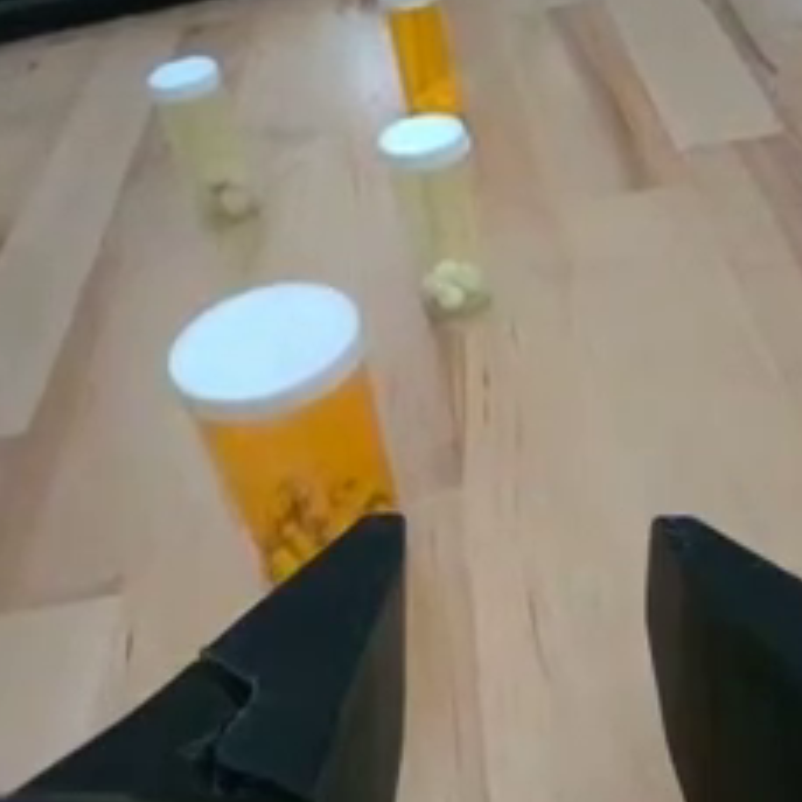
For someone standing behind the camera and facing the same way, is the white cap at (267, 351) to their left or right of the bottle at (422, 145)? Left.
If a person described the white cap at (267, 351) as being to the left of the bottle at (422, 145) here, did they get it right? Yes.
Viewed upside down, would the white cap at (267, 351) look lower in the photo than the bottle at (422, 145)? No.
